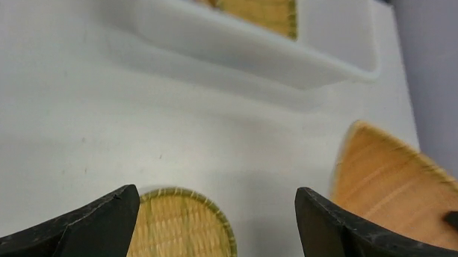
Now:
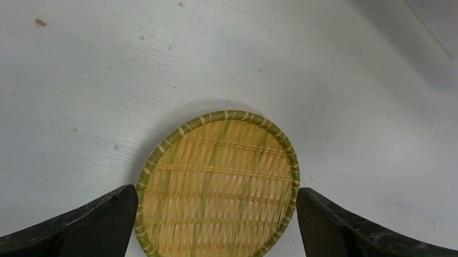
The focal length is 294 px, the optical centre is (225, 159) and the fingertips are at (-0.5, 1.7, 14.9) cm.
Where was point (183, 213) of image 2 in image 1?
out of view
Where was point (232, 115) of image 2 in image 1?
[149, 196]
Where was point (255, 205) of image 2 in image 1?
[203, 256]
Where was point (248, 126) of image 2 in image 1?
[166, 199]
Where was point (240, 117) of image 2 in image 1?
[156, 195]
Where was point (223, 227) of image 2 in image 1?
out of view
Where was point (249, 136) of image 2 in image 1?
[170, 205]
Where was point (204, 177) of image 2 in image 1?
[149, 251]
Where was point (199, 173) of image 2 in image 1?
[144, 249]
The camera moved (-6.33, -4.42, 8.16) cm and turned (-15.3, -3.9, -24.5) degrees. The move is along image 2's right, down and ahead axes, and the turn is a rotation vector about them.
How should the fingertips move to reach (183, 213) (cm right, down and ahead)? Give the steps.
Match in image 1: out of view, so can't triangulate
Depth ~ 28.6 cm
Right of the camera = (x - centre x) * depth / focal length = (183 - 225) * 28.6 / 294 = -4.1 cm
Down from the camera = (y - centre y) * depth / focal length = (213 - 159) * 28.6 / 294 = 5.3 cm
From the fingertips = (right, down, depth) - fingertips = (-4.1, 5.3, 28.6) - (-0.5, 1.7, 14.9) = (-3.6, 3.6, 13.7) cm
Would the fingertips close on that exact spot? no
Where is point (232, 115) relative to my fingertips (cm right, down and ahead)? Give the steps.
Match in image 1: (149, 196)
Lens distortion: small
With the camera's turn undone = (149, 196) rotated by (15.3, 3.9, 24.5) degrees = (177, 89)
Parallax in x = 177 - 232 = -55 px
Pixels from centre = 177 - 225 = -48 px
Depth = (focal length * move right - pixels from centre * move ahead) / parallax = (294 * (-6.33) - (-48) * 8.16) / (-55) = (-1861.02 - (-391.68)) / (-55) = -1469.34 / (-55) = 26.7 cm
Right of the camera = (x - centre x) * depth / focal length = (232 - 225) * 26.7 / 294 = 0.6 cm
Down from the camera = (y - centre y) * depth / focal length = (115 - 159) * 26.7 / 294 = -4.0 cm
From the fingertips = (right, down, depth) - fingertips = (0.6, -4.0, 26.7) - (-0.5, 1.7, 14.9) = (1.1, -5.7, 11.8) cm
Would the fingertips close on that exact spot? no
